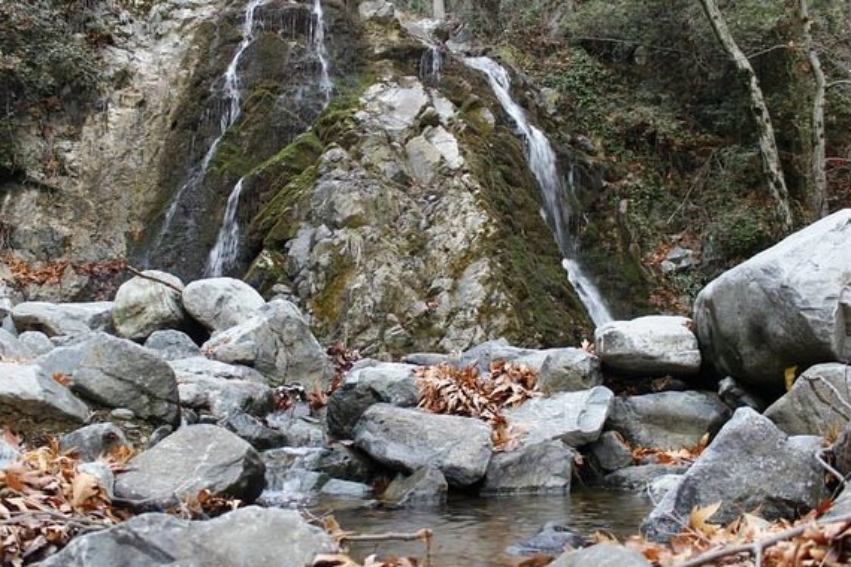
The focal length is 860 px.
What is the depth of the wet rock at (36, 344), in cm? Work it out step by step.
Opposite edges: (26, 331), (42, 355)
Actual span ≈ 27.0 cm
Span in pixels = √((42 − 26)² + (355 − 331)²) = 29 px
Distance from the camera = focal length × actual span ÷ span in pixels = 860 × 27.0 ÷ 29 = 800.7 cm
